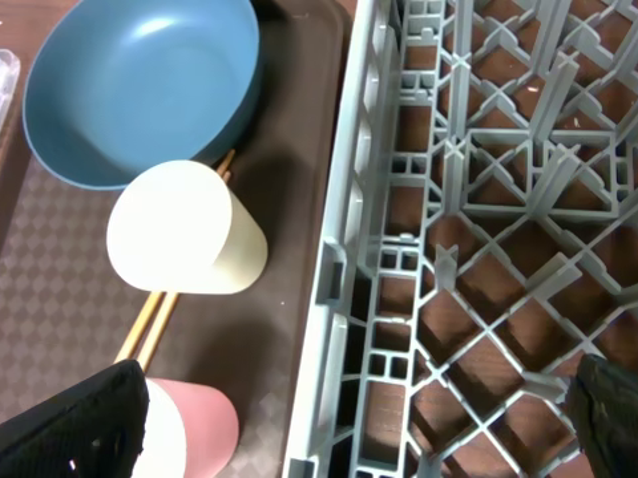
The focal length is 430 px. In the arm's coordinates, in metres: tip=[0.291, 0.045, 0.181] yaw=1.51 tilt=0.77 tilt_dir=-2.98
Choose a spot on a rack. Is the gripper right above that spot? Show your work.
Rack: pixel (529, 199)
Spot straight below the gripper: (412, 384)
Offset right in the picture ≈ 0.077 m
Offset up in the picture ≈ 0.108 m
Picture right, in the arm's axes = (cos(yaw), sin(yaw)) = (cos(1.51), sin(1.51)) = (0.061, 0.998)
Picture up, in the arm's axes = (-sin(yaw), cos(yaw)) = (-0.998, 0.061)
Move = offset right × picture right + offset up × picture up = 0.077 × (0.061, 0.998) + 0.108 × (-0.998, 0.061) = (-0.103, 0.083) m
Goal = tip + move = (0.291, 0.045) + (-0.103, 0.083) = (0.188, 0.128) m
Distance to move = √((-0.103)² + 0.083²) = 0.132 m
Lined up (within 0.02 m)? 0.132 ≥ 0.02, so no
